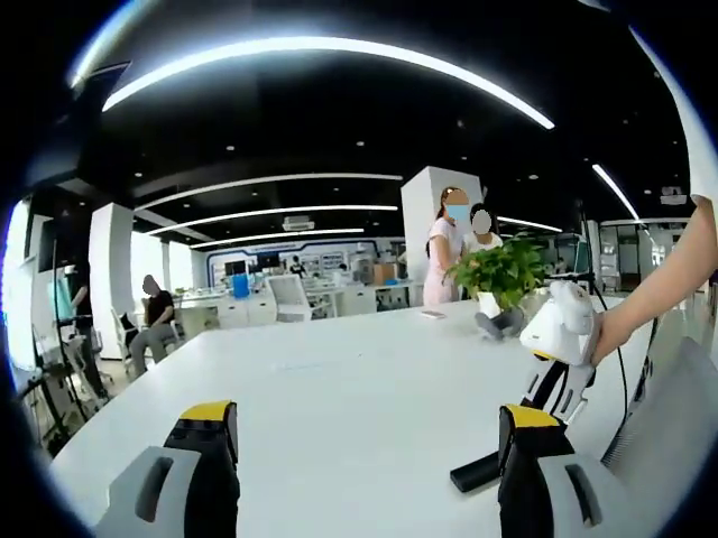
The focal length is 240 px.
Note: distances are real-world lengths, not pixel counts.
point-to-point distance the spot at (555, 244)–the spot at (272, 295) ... 6.10 m
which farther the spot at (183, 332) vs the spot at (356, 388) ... The spot at (183, 332)
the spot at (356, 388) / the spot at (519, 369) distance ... 0.36 m
